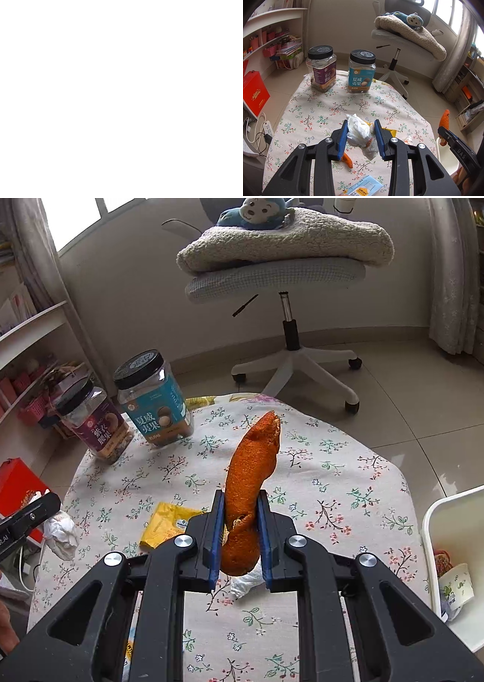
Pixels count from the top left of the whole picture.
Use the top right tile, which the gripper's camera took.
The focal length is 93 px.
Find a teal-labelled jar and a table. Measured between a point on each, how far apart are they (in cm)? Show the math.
Teal-labelled jar: pixel (361, 72), depth ≈ 30.9 cm
Table: pixel (306, 105), depth ≈ 30.0 cm
Offset in the image plane ≈ 23.5 cm
Depth offset = 30.9 − 30.0 = 0.9 cm
Straight-line distance = √(offset in the image plane² + depth offset²) = √(23.5² + 0.9²) = 23.5 cm
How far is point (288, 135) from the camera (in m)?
0.208
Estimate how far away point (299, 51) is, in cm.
82.7
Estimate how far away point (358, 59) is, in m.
0.279
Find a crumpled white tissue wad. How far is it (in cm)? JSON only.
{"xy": [360, 133], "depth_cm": 9.9}
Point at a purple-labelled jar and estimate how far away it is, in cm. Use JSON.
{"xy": [322, 68], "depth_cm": 27.8}
